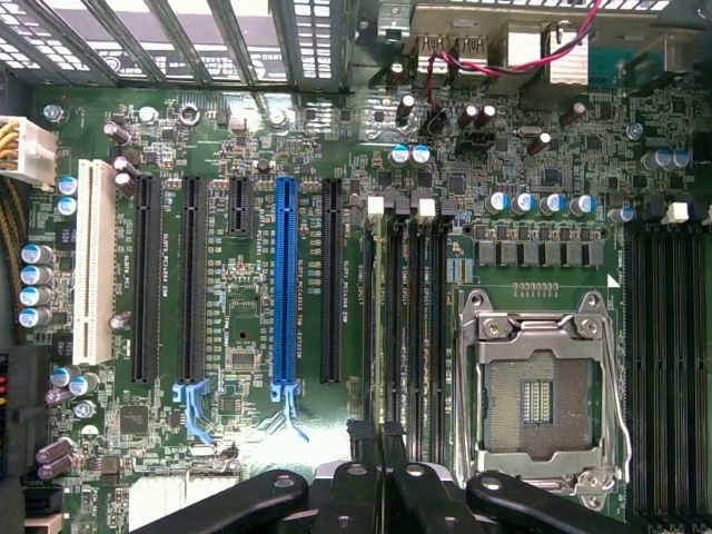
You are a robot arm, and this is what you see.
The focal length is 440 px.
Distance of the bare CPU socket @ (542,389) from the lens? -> Around 20.4 centimeters.
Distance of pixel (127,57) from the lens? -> Around 17.9 centimeters.
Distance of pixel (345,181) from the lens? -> Around 20.5 centimeters.
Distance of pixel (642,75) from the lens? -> Around 20.6 centimeters.
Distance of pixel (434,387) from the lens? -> Around 20.2 centimeters.
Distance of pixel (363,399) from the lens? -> Around 20.2 centimeters.
